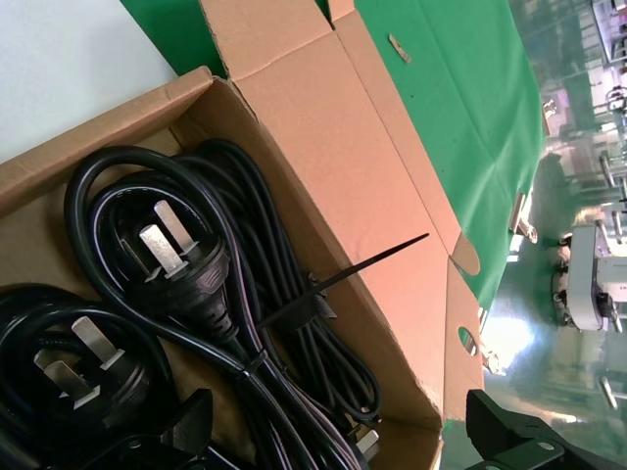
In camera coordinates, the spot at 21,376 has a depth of 0.13 meters.
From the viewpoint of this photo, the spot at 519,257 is 2.74 meters away.
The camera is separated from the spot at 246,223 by 0.18 meters.
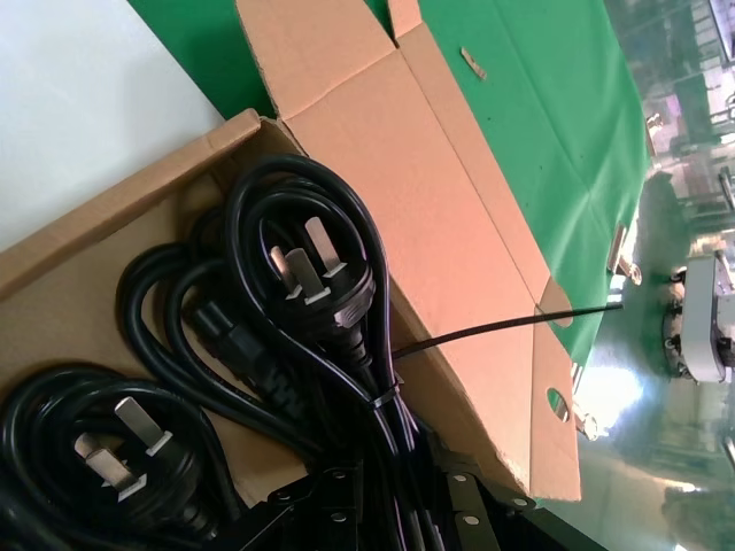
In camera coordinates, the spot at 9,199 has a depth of 0.15 meters.
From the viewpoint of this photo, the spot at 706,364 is 2.75 meters away.
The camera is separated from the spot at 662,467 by 2.85 meters.
